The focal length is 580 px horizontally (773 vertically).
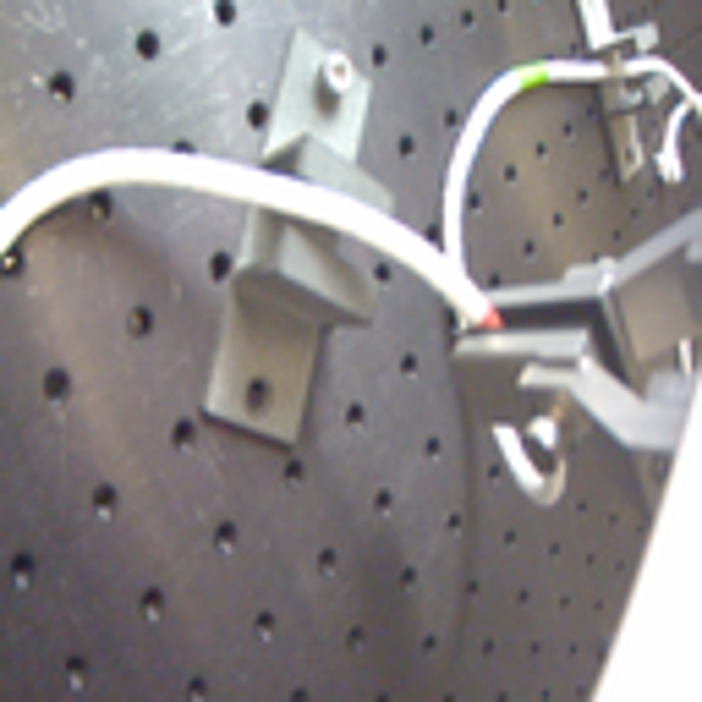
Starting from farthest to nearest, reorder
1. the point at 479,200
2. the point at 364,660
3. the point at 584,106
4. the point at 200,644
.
the point at 584,106, the point at 479,200, the point at 364,660, the point at 200,644

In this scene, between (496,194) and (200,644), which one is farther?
(496,194)

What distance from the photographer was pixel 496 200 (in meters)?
0.21

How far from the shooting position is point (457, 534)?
204mm

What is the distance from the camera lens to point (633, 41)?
24.5cm

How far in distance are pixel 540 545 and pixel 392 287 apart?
0.12 metres

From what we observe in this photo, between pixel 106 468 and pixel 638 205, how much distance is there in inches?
10.93

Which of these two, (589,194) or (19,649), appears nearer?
(19,649)

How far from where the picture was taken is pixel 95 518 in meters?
0.13

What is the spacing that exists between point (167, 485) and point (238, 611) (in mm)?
35

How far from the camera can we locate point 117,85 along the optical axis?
130 millimetres

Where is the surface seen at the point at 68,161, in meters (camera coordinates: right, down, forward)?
(-0.069, -0.035, 0.124)

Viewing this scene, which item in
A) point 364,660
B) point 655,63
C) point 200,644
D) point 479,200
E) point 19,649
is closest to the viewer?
point 19,649

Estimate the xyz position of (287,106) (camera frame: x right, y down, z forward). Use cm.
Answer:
(-1.9, -5.2, 15.6)

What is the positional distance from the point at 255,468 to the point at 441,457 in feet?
0.23

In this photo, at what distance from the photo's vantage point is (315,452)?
0.17m

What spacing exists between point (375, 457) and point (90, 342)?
0.09 meters

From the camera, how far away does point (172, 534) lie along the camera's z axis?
5.56 inches

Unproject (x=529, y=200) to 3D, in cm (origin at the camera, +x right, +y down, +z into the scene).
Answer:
(7.1, -4.8, 22.6)

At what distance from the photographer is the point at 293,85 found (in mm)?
157

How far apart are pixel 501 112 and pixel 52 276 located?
0.557 ft

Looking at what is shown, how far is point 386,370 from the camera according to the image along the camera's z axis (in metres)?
0.18

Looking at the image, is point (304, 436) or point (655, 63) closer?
point (304, 436)
